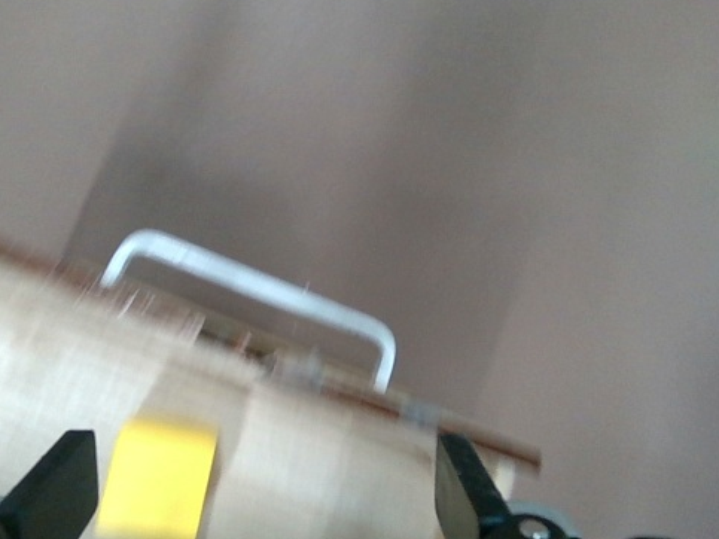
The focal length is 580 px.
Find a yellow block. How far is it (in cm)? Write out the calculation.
Pixel: (160, 484)
Endpoints: (107, 471), (205, 496)
Apparent size = √((205 - 107)² + (496 - 471)²) = 101 px
True size ≈ 4.9 cm
Depth = focal length · true size / apparent size = 580 · 4.9 / 101 = 28.1 cm
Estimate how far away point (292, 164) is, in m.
0.472
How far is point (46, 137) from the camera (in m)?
0.455
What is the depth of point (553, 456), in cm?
47.7
